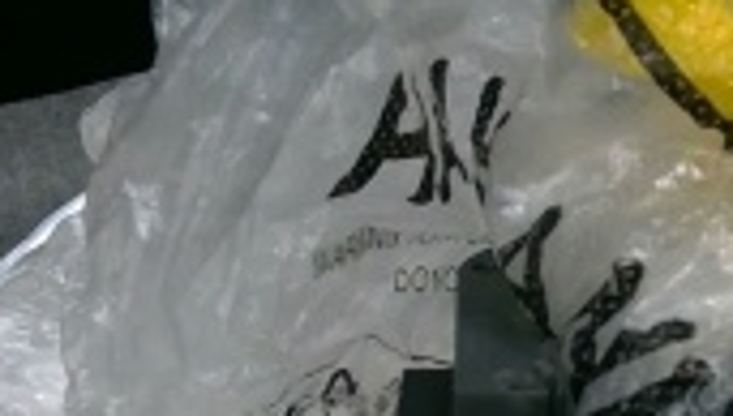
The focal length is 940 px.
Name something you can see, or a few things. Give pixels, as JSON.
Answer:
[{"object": "crumpled clear plastic bag", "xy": [435, 173]}]

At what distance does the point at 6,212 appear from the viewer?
1318 millimetres

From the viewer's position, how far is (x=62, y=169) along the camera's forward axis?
1363mm

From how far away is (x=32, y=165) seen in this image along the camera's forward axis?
1.372 meters

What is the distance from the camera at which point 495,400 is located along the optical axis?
79 mm
